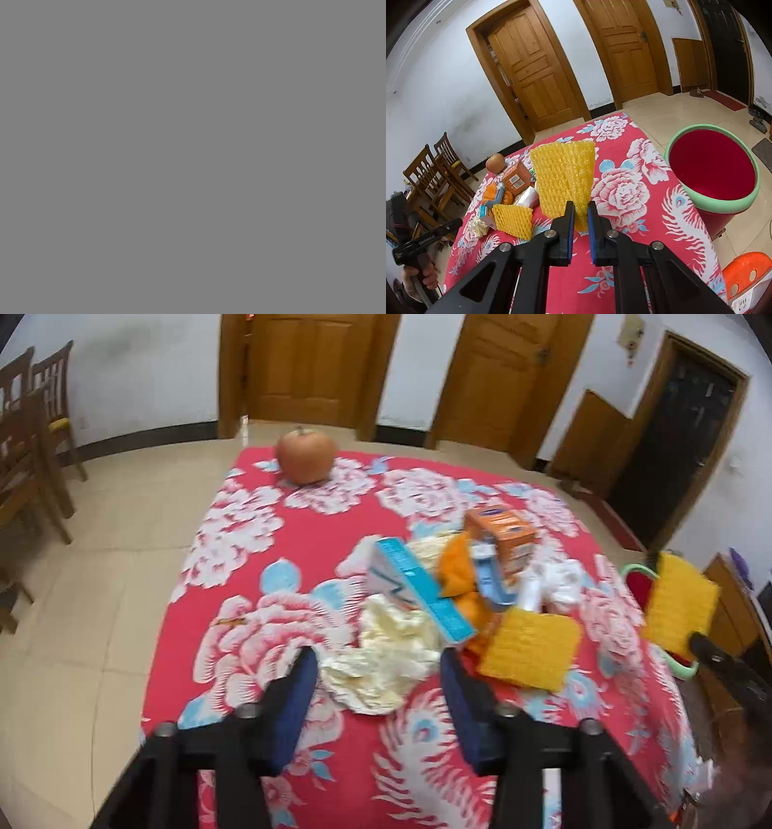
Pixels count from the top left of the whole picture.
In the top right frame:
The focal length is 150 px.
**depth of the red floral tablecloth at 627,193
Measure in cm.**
22.4

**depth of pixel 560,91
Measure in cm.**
182.1

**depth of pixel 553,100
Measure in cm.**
191.1

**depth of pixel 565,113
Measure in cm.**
203.1

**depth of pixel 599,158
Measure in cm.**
31.7

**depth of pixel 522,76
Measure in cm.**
166.9

